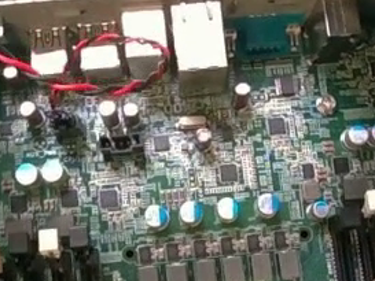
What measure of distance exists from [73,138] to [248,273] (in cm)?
8.4

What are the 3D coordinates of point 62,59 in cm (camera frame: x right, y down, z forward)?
(-4.5, -2.8, 20.2)

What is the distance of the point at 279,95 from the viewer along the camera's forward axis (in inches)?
8.51

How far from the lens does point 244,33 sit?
0.704 ft

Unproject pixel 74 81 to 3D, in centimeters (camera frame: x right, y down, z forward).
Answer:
(-4.2, -2.2, 21.3)

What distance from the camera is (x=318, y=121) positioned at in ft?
0.70

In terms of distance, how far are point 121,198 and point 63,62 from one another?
5.3 cm

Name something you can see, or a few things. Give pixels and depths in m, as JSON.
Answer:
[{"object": "motherboard", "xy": [233, 175], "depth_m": 0.207}]

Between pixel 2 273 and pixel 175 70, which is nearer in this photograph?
pixel 2 273

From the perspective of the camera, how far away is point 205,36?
190mm

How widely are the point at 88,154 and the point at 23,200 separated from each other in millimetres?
30

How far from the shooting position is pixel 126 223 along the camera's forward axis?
0.667 feet

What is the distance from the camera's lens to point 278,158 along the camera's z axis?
21.0 centimetres

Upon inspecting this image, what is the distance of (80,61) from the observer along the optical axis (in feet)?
0.68

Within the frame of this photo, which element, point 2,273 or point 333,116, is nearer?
point 2,273

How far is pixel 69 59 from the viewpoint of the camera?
0.672ft

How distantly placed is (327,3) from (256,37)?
0.03 metres
